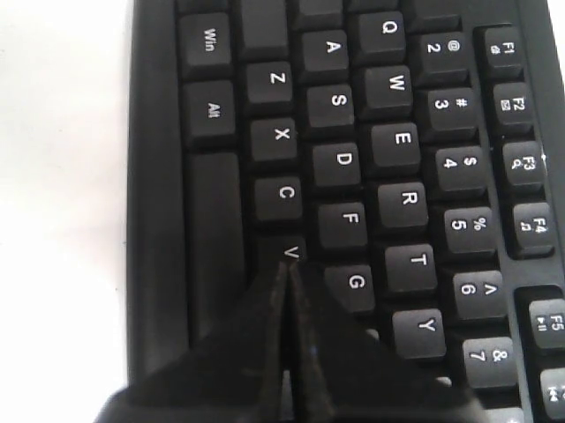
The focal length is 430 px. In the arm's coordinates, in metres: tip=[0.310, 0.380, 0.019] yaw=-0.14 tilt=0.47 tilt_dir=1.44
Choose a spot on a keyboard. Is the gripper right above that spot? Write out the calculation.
Keyboard: pixel (373, 140)
Where the gripper would land: (286, 310)
Error right in the image ~ 0.027 m
Error up in the image ~ 0.053 m
Image right, in the arm's axes = (cos(yaw), sin(yaw)) = (cos(-0.14), sin(-0.14)) = (0.990, -0.140)
Image up, in the arm's axes = (-sin(yaw), cos(yaw)) = (0.140, 0.990)
Move = error right * image right + error up * image up = 0.027 * (0.990, -0.140) + 0.053 * (0.140, 0.990) = (0.034, 0.049) m
Target = tip + move = (0.310, 0.380) + (0.034, 0.049) = (0.344, 0.429) m
Length of the move = sqrt(0.034**2 + 0.049**2) = 0.060 m
Lined up (within 0.02 m)? 0.060 >= 0.02, so no
